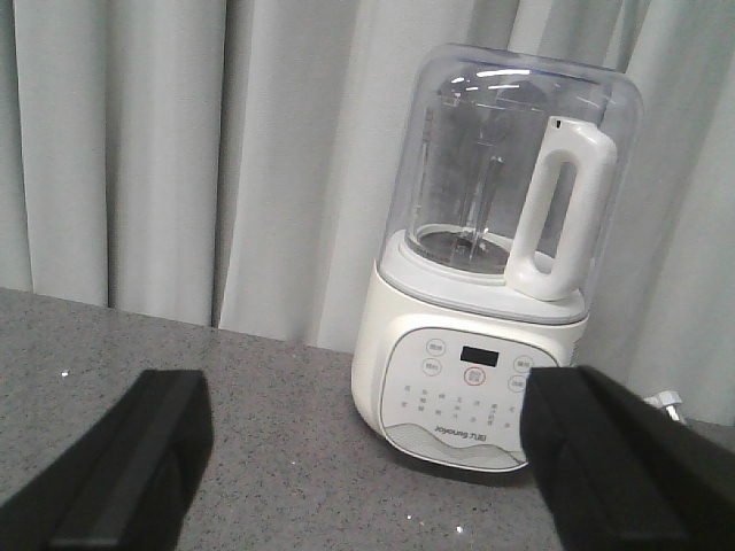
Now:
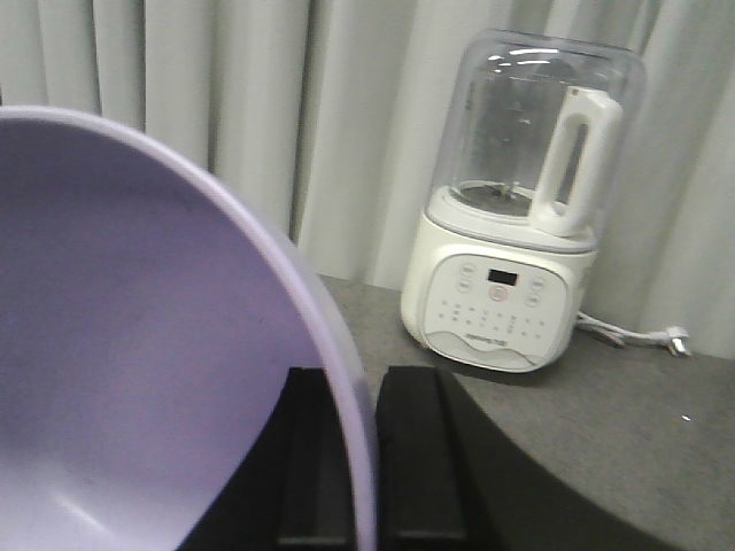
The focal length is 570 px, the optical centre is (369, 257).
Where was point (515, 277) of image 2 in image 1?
[495, 356]
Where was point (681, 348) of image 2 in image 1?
[675, 417]
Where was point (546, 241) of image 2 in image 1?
[530, 309]
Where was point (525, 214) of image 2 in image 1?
[501, 270]
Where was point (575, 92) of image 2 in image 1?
[559, 124]
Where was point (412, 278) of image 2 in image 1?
[365, 354]
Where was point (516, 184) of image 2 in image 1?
[486, 229]
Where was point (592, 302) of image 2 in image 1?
hidden
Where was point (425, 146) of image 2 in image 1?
[373, 185]
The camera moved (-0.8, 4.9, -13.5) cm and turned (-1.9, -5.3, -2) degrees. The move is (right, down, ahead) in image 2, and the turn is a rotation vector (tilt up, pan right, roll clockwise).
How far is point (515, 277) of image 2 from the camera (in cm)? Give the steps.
Same point in image 1: (495, 356)
Lens distortion: small
Without the rotation = (495, 356) rotated by (1.9, 5.3, 2) degrees = (547, 344)
Disparity in y = 344 - 277 = 67 px
Pixels from centre = 344 - 257 = 87 px
Depth = (focal length * move down - pixels from centre * move ahead) / disparity = (570 * 4.9 - 87 * (-13.5)) / 67 = (2793 - (-1174.5)) / 67 = 3967.5 / 67 = 59.2 cm
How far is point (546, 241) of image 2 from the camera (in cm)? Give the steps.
Same point in image 1: (530, 309)
Lens distortion: small
Without the rotation = (530, 309) rotated by (1.9, 5.3, 2) degrees = (586, 298)
Disparity in y = 298 - 241 = 57 px
Pixels from centre = 298 - 257 = 41 px
Depth = (focal length * move down - pixels from centre * move ahead) / disparity = (570 * 4.9 - 41 * (-13.5)) / 57 = (2793 - (-553.5)) / 57 = 3346.5 / 57 = 58.7 cm
